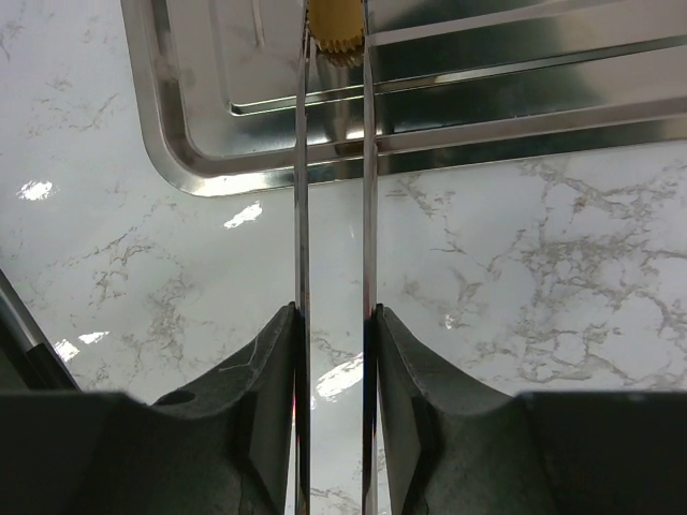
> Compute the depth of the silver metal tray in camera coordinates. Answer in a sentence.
The camera sees the silver metal tray at a depth of 7.8 inches.
